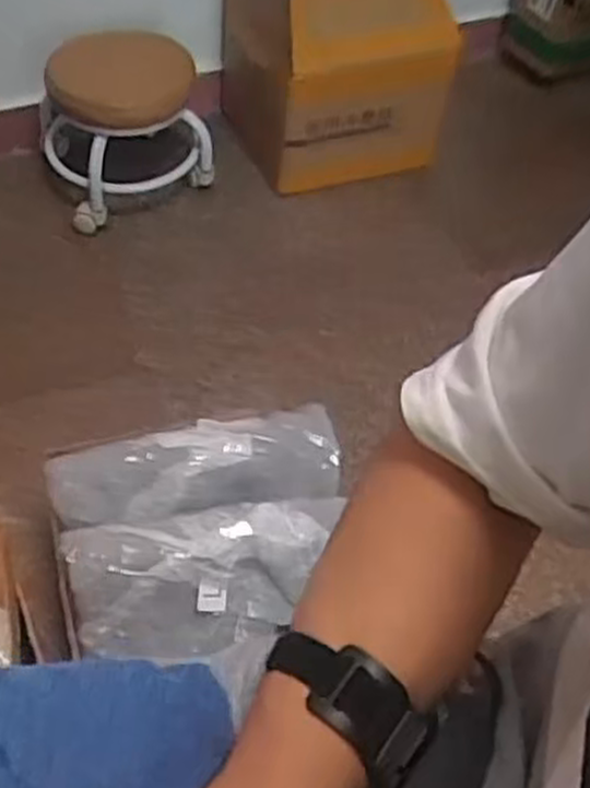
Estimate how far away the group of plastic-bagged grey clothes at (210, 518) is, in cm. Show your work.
Endpoints: (48, 502), (343, 502)
Physical size ≈ 34.1 cm
Size in pixels = 343 - 48 = 295 px
Focal length ≈ 870 px
Depth = focal length * physical size / size in pixels = 870 * 34.1 / 295 = 100.6 cm
